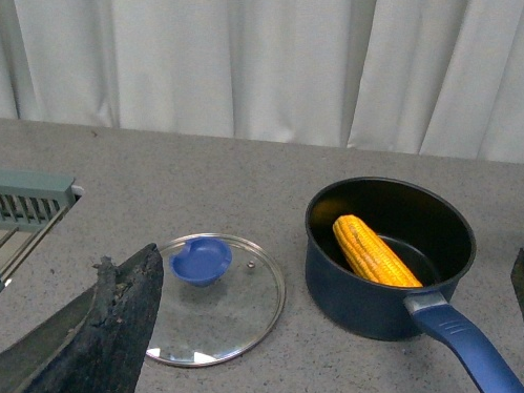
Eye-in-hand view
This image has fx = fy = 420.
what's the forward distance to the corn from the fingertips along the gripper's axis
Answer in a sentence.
Ignoring sideways offset, the corn is ahead of the fingertips along the gripper's axis by 24.7 cm.
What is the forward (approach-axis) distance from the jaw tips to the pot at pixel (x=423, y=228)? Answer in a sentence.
Along the gripper's pointing direction, the pot lies ahead of the fingertips by 32.1 cm.
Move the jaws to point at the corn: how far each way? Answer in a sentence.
Lining the jaws up with the corn requires a translation of 6.7 cm to the right and 21.0 cm down.
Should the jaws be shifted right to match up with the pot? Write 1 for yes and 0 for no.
1
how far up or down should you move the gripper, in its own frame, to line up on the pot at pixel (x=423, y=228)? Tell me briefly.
Move the gripper 22.5 cm down.
